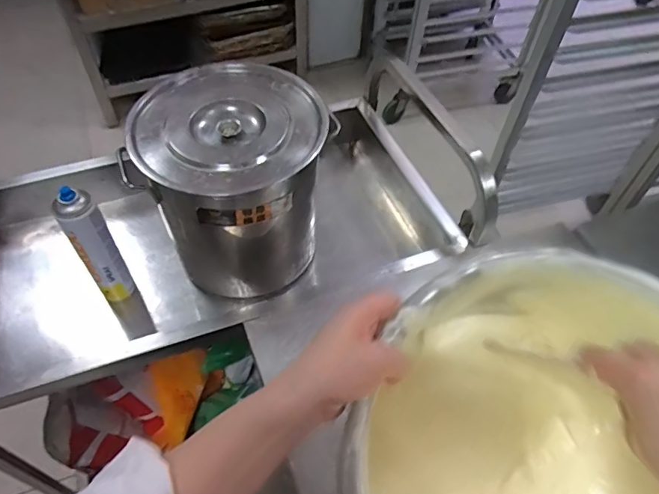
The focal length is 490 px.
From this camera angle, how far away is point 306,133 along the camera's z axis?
0.795 metres

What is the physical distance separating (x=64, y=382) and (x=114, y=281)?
0.211 meters

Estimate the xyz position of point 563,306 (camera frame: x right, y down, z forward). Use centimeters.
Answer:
(22.5, 5.8, 48.8)

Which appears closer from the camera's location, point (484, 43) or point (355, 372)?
point (355, 372)

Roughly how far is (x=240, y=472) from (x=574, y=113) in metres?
1.592

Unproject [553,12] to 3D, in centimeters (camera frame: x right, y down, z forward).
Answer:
(51.9, -54.4, 120.9)

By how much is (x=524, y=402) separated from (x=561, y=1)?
1.085 meters

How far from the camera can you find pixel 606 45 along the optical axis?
1.405 meters

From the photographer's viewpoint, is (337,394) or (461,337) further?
(461,337)

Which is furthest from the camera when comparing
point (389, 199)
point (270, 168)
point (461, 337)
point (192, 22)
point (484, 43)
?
point (484, 43)

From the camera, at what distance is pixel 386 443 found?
452 millimetres

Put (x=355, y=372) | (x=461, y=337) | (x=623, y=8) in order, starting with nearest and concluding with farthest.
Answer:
(x=355, y=372) < (x=461, y=337) < (x=623, y=8)

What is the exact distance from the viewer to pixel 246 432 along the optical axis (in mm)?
335

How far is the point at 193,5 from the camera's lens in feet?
6.627

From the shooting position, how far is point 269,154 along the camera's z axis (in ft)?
2.504

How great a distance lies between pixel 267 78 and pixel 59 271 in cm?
61.4

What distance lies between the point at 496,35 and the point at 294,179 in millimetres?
2124

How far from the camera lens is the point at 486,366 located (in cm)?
49.2

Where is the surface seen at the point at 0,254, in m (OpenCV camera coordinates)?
(-0.675, 0.014, 0.976)

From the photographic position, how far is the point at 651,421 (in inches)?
11.79

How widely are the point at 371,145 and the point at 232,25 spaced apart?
1.362 metres

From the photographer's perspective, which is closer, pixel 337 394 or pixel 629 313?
pixel 337 394

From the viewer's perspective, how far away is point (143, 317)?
93.4 centimetres
